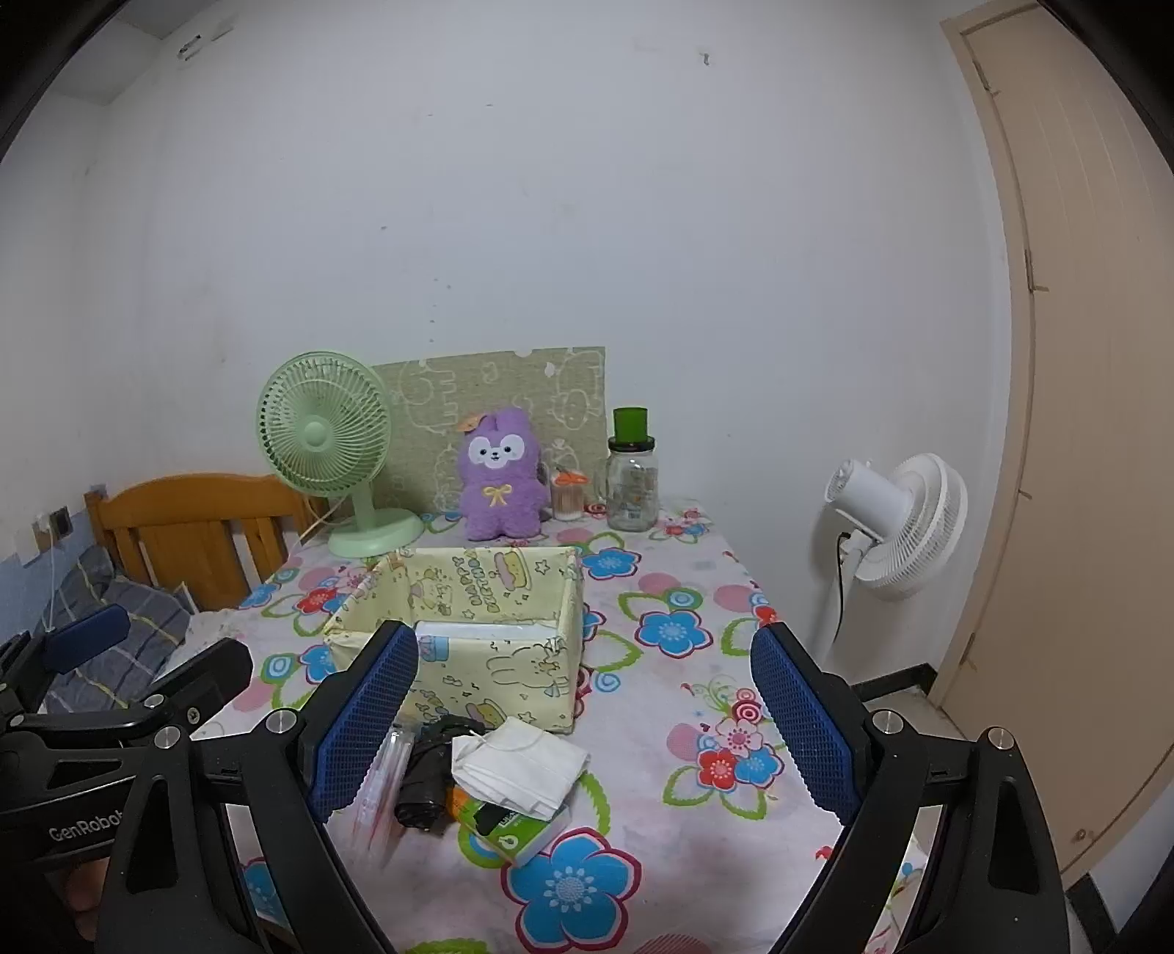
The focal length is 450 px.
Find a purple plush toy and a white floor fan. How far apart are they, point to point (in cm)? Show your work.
Purple plush toy: at (503, 494), depth ≈ 68.0 cm
White floor fan: at (907, 514), depth ≈ 64.6 cm
Difference in the image plane ≈ 69.0 cm
Depth difference = 68.0 − 64.6 = 3.4 cm
Total distance = √(difference in the image plane² + depth difference²) = √(69.0² + 3.4²) = 69.1 cm
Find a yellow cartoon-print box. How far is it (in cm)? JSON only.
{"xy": [495, 617], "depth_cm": 45.2}
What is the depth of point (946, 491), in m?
0.571
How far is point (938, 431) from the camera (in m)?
0.804
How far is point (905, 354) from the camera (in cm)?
74.8
